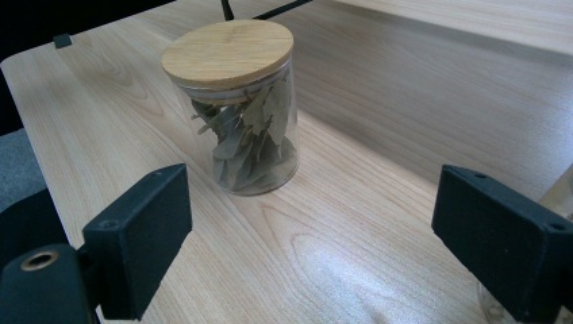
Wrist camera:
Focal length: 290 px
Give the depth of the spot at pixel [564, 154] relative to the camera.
7.4 inches
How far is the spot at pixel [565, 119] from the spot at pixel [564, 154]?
1.6 inches
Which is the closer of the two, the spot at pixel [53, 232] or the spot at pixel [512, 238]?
the spot at pixel [512, 238]
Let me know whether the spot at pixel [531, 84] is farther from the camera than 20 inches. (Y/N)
N
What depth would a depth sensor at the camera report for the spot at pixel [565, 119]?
8.2 inches
